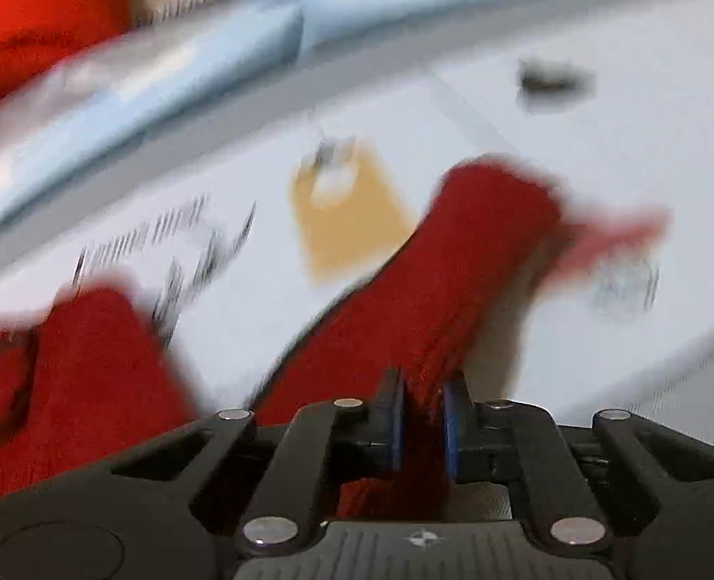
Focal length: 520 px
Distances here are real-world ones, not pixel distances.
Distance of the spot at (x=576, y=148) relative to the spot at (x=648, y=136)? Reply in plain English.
About 5.2 centimeters.
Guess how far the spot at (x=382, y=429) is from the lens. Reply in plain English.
Roughly 9.6 centimeters.
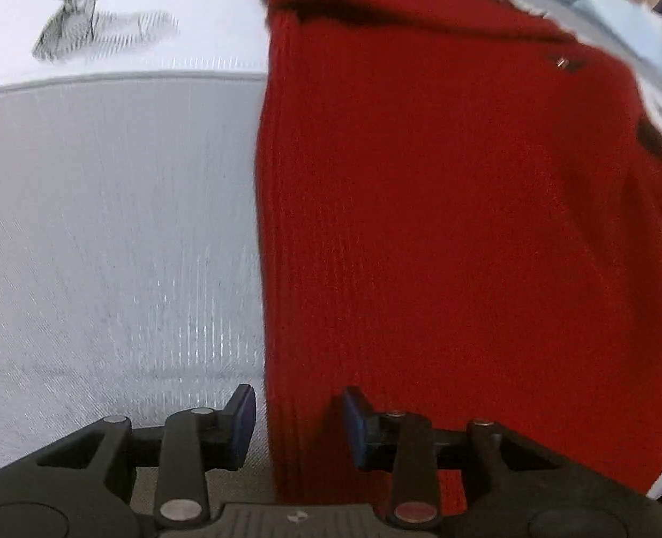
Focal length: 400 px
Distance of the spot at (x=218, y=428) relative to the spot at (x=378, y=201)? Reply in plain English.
About 17.1 centimeters.
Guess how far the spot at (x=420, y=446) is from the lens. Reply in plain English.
Roughly 8.5 centimeters.
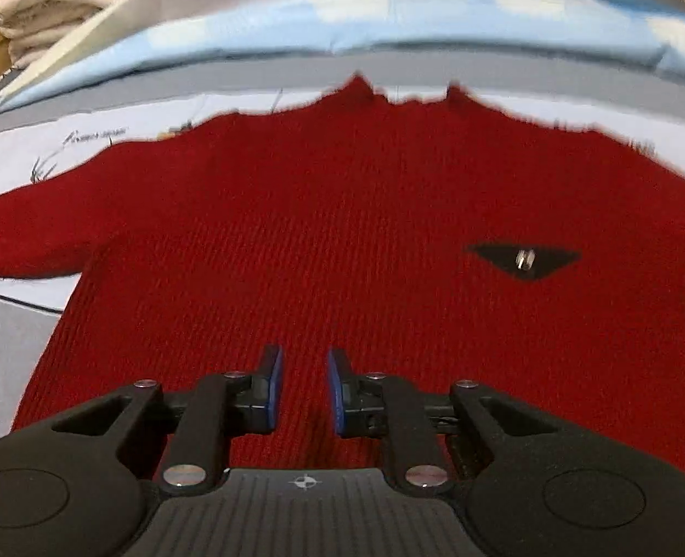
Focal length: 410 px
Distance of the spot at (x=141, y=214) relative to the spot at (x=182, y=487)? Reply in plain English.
About 33.9 centimeters.
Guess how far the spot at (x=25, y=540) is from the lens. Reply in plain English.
Roughly 3.4 centimeters.
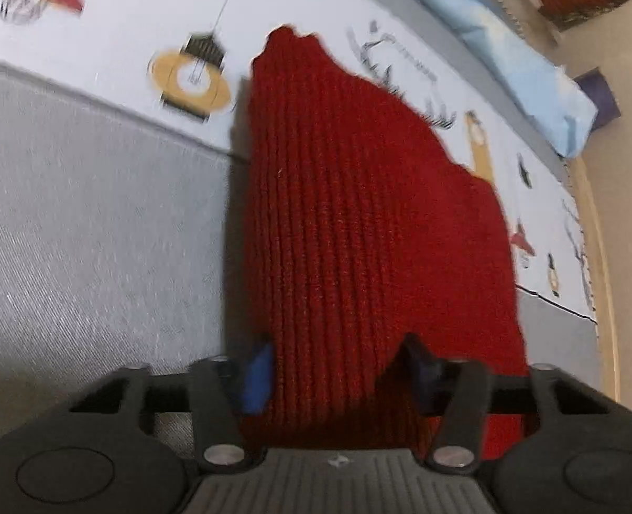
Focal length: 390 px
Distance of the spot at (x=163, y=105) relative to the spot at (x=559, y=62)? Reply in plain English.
About 159.6 centimeters.
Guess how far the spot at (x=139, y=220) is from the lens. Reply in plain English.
Roughly 18.8 centimeters.
